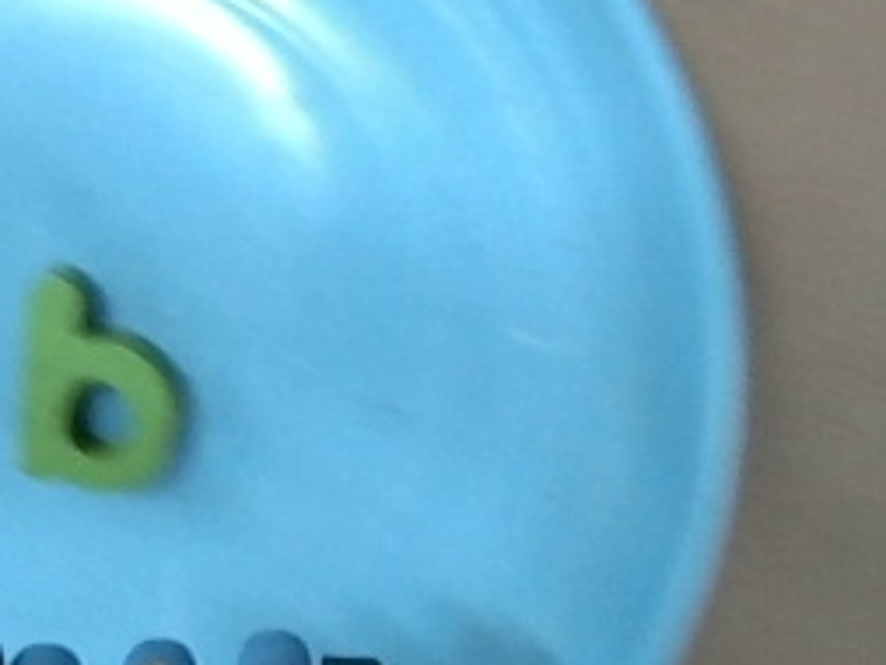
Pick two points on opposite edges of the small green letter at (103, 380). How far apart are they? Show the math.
Real size ≈ 2.3 cm
Endpoints: (26, 377), (176, 383)
Apparent size = √((176 − 26)² + (383 − 377)²) = 150 px
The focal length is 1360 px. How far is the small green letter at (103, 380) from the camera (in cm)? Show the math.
Depth = focal length × real size ÷ apparent size = 1360 × 2.3 ÷ 150 = 20.9 cm
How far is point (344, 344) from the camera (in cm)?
19.8
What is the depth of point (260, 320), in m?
0.201
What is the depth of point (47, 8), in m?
0.199
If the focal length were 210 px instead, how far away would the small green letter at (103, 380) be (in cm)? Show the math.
Depth = focal length × real size ÷ apparent size = 210 × 2.3 ÷ 150 = 3.2 cm
